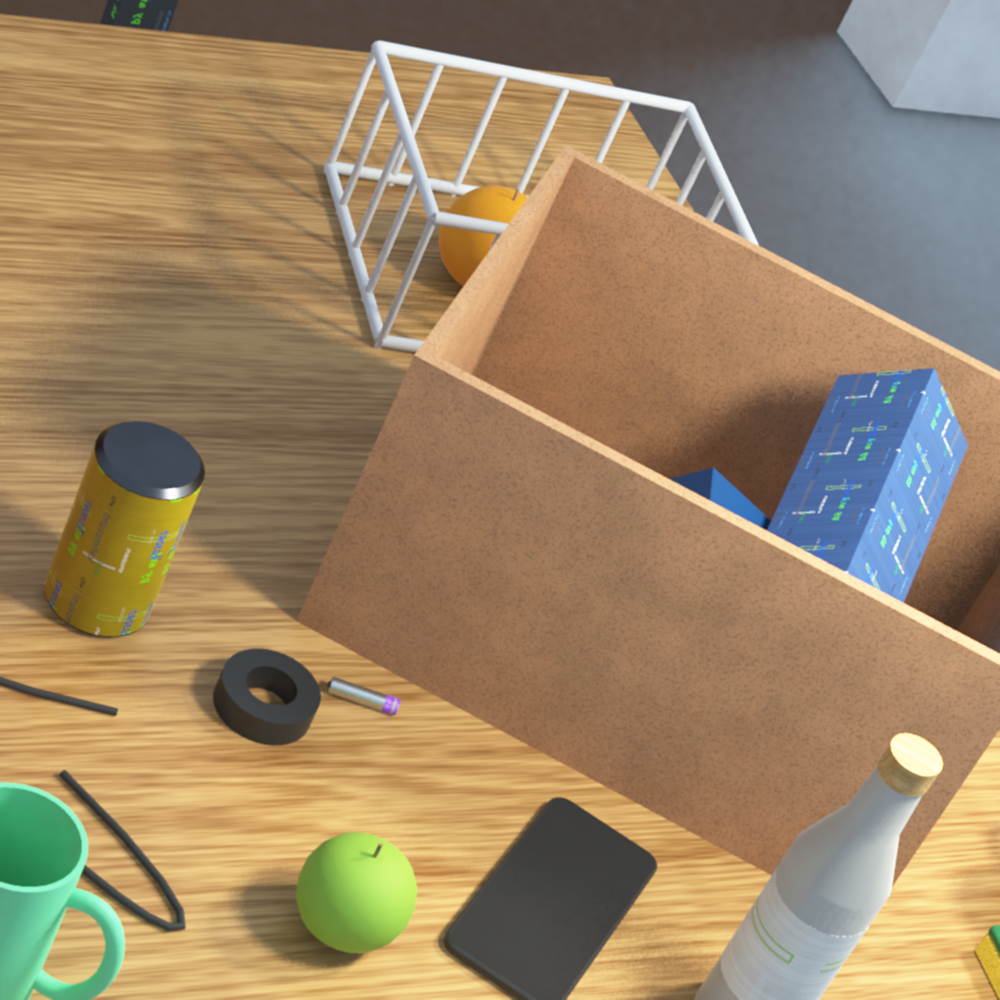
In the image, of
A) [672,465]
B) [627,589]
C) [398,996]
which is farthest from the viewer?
[672,465]

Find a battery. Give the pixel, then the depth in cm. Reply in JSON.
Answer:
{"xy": [363, 695], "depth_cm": 168.6}

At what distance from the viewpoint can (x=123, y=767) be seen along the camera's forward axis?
1.581 m

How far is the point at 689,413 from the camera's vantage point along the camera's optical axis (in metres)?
1.904

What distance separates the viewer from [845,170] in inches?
173.48

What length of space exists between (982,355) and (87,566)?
106.40 inches

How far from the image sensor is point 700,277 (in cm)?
184.7

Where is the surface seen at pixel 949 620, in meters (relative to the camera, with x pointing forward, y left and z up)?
(1.924, -0.312, -0.084)

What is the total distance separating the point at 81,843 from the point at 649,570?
1.338 ft

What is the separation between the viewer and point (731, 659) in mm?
1637

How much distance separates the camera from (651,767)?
1698 mm

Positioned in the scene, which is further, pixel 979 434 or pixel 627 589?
pixel 979 434

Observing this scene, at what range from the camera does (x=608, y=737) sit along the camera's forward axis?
1697 mm

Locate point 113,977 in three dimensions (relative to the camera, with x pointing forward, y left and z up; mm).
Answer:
(1389, 194, -240)

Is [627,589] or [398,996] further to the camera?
[627,589]

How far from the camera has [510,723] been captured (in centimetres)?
171.5

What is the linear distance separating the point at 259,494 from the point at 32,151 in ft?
1.194

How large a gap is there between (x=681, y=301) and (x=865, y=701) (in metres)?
0.359

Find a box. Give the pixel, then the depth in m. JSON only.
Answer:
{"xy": [874, 477], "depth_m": 1.691}
